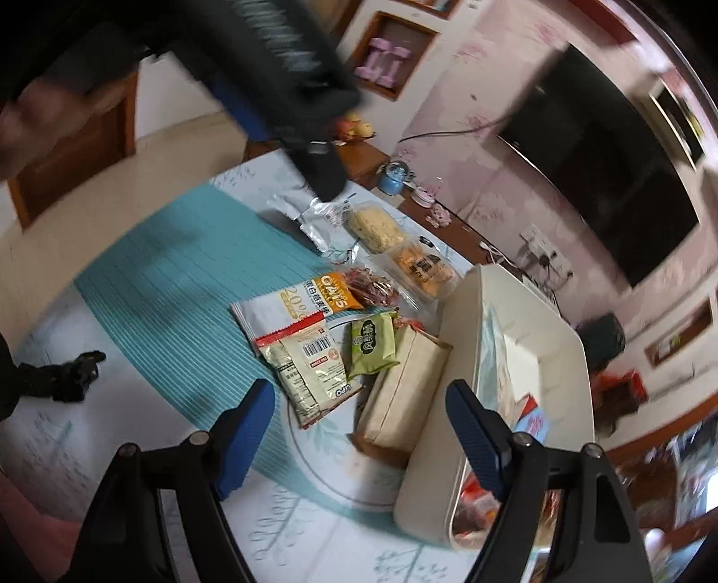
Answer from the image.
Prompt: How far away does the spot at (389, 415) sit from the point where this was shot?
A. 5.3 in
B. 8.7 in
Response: B. 8.7 in

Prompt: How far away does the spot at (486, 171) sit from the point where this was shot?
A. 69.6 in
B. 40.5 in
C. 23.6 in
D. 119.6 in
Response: B. 40.5 in

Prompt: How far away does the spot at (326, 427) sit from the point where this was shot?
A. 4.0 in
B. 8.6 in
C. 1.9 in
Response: B. 8.6 in

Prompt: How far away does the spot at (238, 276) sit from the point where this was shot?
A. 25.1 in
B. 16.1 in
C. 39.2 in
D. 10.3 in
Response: D. 10.3 in

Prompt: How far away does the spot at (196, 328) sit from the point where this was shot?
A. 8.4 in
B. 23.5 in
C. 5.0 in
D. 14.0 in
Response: A. 8.4 in

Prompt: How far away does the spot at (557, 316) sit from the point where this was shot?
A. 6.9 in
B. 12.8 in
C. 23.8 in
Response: B. 12.8 in

